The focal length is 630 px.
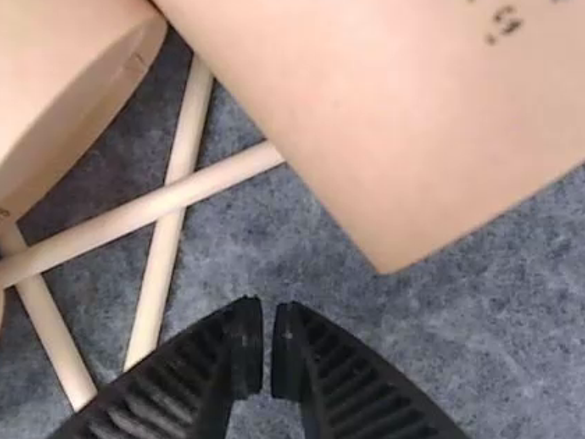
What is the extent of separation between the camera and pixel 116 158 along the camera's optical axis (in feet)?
0.458

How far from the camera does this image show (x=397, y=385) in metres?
0.102

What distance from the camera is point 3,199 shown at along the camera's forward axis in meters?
0.100

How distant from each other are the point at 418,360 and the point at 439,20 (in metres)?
0.082

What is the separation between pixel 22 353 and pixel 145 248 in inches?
1.31

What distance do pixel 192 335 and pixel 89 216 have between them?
42mm

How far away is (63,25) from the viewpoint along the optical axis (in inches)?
3.42

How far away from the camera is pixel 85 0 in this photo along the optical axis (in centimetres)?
8.9

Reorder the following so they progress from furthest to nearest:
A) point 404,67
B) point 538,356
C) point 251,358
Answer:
point 538,356 → point 251,358 → point 404,67

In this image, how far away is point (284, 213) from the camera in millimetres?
138

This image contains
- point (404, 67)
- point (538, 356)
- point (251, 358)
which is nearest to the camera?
point (404, 67)

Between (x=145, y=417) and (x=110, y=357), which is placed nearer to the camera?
(x=145, y=417)

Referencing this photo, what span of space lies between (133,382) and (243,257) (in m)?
0.043

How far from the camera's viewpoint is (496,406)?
0.135 m

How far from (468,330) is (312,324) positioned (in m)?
0.039

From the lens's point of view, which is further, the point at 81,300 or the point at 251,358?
the point at 81,300

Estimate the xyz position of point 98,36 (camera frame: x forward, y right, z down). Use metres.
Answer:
(0.089, -0.027, -0.026)

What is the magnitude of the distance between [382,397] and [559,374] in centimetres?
5.7

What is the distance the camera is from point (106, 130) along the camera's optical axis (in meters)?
0.140

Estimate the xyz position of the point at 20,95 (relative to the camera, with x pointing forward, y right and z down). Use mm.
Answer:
(85, -36, -16)

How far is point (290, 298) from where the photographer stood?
0.137m

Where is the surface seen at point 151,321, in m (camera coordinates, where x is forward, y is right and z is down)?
(0.134, -0.030, 0.021)

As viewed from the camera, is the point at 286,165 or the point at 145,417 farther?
the point at 286,165
